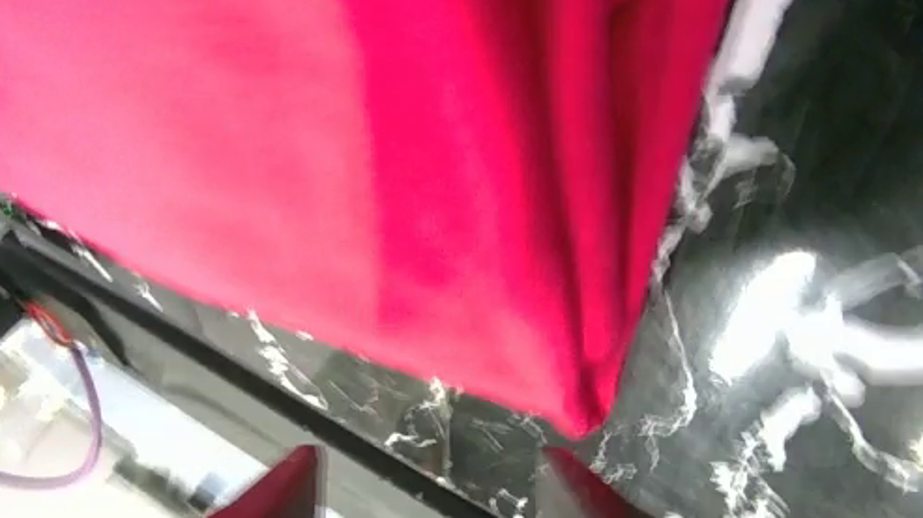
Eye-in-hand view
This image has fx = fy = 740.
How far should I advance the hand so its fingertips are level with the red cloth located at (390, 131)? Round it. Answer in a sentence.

The fingertips would draw even with the red cloth located at (390, 131) after a forward move of 1 centimetre.

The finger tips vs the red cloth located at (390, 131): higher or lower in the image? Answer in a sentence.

The finger tips are lower in the image.

